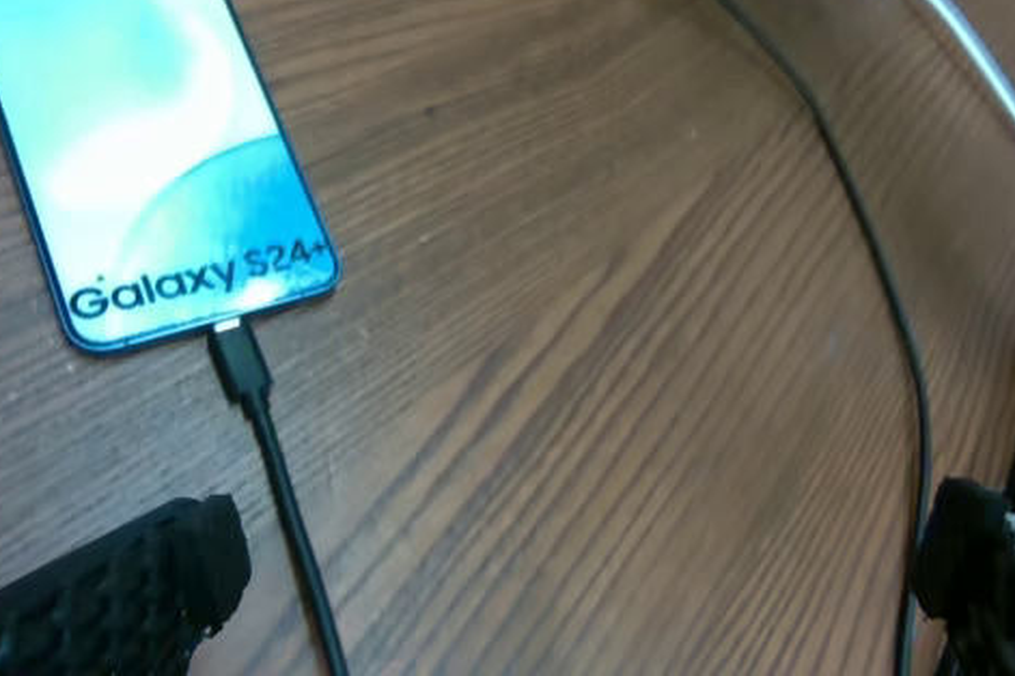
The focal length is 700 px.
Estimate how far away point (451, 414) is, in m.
0.23
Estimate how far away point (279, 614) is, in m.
0.18
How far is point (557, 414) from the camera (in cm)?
24.4
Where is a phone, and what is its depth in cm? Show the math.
Pixel: (173, 216)
Edge pixels: (2, 139), (250, 59)
Size in pixels = √((250 − 2)² + (139 − 59)²) = 261 px
True size ≈ 7.6 cm
Distance from the camera = focal length × true size ÷ size in pixels = 700 × 7.6 ÷ 261 = 20.4 cm
